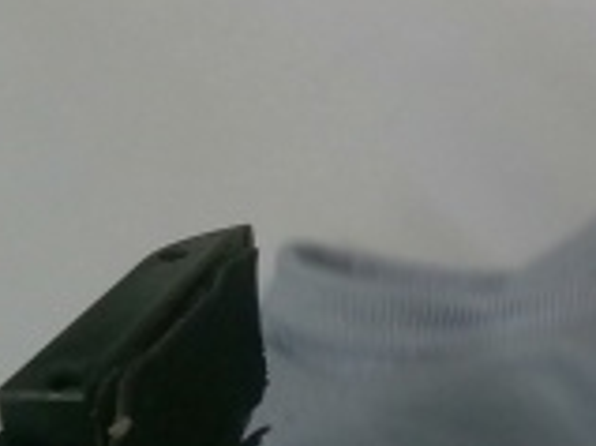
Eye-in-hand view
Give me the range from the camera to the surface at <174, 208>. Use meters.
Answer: roughly 0.239 meters
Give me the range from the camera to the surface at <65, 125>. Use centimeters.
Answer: roughly 26.5 centimeters
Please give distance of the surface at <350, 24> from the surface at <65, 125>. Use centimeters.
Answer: roughly 9.1 centimeters
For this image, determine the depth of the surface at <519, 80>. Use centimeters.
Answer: roughly 22.9 centimeters
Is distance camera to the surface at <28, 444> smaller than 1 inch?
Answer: no
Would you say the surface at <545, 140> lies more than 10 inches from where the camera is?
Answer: no
